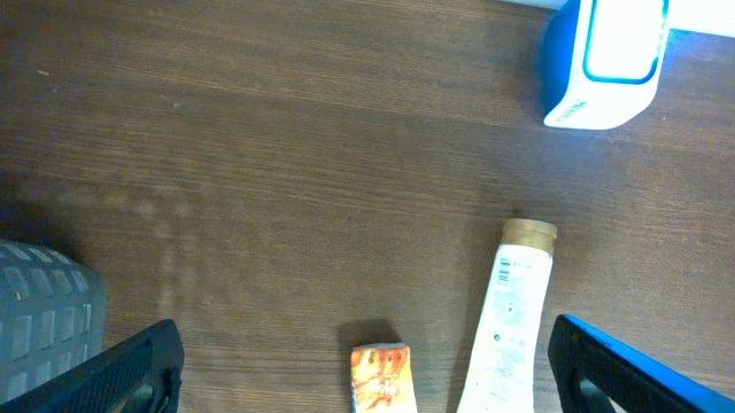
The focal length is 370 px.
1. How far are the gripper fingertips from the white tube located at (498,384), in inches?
roughly 11.8in
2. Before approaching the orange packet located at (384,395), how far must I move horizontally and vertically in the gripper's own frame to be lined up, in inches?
0.6in to the right; 8.7in down
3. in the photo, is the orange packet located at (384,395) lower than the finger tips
yes
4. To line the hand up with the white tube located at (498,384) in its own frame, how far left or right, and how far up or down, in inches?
4.7in to the right; 8.7in down
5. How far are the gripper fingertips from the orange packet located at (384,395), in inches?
roughly 10.5in
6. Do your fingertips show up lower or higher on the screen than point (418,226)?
lower
